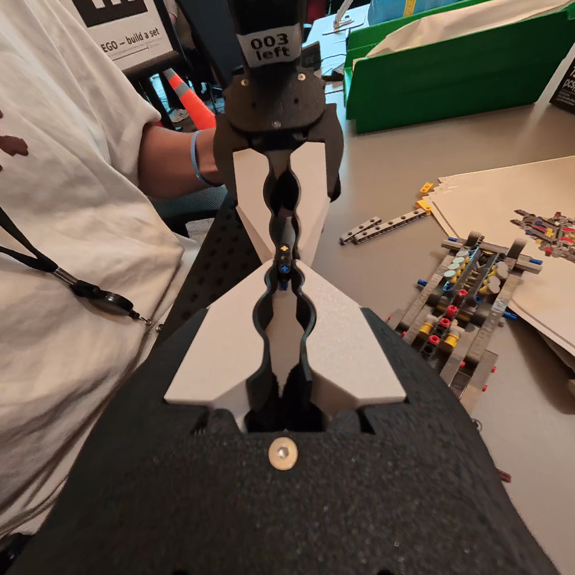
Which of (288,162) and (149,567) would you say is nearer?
(149,567)

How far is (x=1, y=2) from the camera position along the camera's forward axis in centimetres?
19.6

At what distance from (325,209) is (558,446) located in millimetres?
200

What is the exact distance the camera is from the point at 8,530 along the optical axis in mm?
208

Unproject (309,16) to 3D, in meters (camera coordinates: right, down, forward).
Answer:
(0.201, -2.513, 2.234)

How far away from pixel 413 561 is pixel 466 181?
14.48 inches

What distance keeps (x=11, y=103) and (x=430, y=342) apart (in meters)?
0.36

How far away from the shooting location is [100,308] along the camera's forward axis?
0.21m

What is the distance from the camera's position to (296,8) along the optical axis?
0.436ft

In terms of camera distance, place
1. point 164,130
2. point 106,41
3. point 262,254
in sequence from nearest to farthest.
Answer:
point 262,254 < point 164,130 < point 106,41

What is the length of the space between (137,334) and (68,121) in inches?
8.12

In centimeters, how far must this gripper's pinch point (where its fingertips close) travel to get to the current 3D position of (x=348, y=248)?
14.3

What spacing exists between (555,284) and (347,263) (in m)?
0.17

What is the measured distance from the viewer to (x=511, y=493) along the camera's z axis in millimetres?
135

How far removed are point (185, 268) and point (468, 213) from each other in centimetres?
34.0

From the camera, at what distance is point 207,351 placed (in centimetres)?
7.7

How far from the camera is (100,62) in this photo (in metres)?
0.27

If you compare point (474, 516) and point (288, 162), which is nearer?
point (474, 516)

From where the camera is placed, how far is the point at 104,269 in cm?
22.2

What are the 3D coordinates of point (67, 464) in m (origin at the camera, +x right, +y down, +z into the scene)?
(-0.190, 0.152, 0.208)

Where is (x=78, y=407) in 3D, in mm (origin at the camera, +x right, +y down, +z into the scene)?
(-169, 97, 196)

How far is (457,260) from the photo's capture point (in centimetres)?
19.1

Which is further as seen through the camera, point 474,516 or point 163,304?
point 163,304

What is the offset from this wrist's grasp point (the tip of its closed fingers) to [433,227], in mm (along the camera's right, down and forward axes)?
(161, -51, 113)

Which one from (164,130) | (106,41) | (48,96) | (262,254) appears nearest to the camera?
(262,254)

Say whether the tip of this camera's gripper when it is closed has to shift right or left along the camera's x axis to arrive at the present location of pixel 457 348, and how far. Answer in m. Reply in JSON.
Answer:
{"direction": "right", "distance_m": 0.125}

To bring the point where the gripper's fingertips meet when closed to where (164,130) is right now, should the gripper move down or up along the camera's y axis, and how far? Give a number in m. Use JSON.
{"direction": "up", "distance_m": 0.197}
